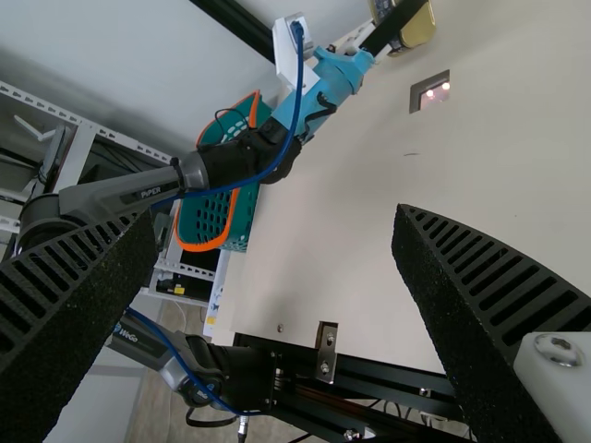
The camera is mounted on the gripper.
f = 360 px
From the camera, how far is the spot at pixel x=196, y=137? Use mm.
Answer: 1397 millimetres from the camera.
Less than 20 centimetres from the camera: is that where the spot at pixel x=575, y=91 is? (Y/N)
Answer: N
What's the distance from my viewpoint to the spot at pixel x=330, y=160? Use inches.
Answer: Its depth is about 25.4 inches.
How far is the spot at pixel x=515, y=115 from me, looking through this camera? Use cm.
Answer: Around 41.6 centimetres.
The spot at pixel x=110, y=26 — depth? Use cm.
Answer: Close to 89.7 centimetres.
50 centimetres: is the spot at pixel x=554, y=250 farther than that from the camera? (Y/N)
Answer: N
